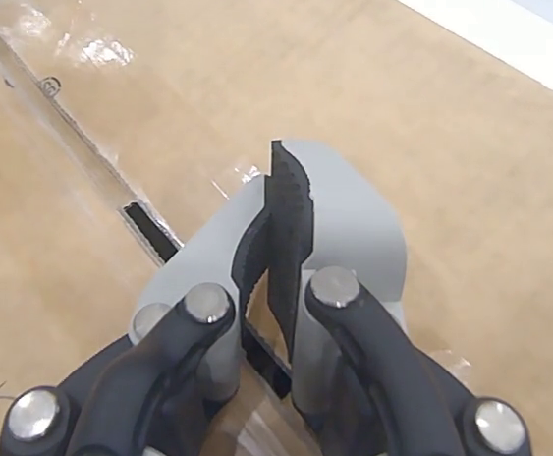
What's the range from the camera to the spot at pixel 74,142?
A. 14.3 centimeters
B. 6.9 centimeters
A
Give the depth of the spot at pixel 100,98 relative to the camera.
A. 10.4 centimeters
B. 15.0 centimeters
B
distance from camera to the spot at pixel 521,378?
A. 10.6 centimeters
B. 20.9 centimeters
A
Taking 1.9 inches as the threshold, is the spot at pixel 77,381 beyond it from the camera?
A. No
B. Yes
B
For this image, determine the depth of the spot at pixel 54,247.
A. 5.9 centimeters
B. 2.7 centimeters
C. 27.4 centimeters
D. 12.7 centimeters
D
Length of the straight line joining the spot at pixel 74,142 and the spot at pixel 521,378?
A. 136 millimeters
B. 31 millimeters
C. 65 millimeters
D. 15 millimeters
A
